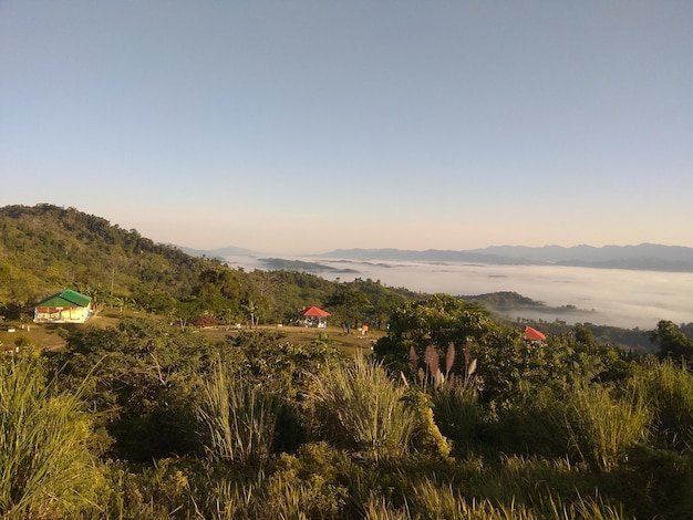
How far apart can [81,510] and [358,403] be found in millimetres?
2261

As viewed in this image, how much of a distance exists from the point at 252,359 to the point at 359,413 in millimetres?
4729

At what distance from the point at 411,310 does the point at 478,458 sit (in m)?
7.69

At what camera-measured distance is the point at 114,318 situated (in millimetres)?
37250

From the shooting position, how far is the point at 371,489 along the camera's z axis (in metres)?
2.95

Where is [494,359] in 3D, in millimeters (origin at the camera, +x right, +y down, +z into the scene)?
(2461, 1650, 7004)

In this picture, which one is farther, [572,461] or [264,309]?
[264,309]

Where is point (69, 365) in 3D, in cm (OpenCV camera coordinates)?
(-475, 181, 720)

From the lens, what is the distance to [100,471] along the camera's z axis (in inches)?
124

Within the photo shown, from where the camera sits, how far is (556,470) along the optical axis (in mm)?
3096

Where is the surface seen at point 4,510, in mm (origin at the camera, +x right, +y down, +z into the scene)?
(-1824, 1339, 2246)

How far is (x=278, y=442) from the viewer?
14.9 feet

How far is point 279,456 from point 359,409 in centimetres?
96

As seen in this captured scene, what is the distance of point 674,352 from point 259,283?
52.7 metres

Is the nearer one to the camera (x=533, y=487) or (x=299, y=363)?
(x=533, y=487)

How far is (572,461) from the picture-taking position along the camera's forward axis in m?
3.56

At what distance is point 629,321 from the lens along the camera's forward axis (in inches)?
2689

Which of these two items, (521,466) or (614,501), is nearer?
(614,501)

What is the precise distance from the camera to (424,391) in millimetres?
4891

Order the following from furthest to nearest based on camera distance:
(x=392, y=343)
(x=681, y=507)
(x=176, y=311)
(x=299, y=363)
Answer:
1. (x=176, y=311)
2. (x=392, y=343)
3. (x=299, y=363)
4. (x=681, y=507)

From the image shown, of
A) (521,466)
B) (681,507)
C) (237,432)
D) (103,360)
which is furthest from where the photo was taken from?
(103,360)

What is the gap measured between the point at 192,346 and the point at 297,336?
23366mm

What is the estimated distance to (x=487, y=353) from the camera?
721 centimetres
